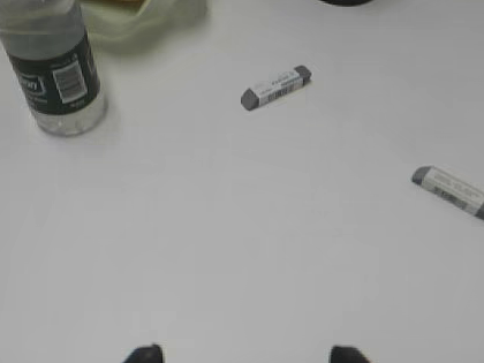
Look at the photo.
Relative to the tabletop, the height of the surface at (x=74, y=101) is 35 millimeters.
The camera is 341 millimeters above the tabletop.
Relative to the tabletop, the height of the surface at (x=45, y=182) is 0 millimeters.
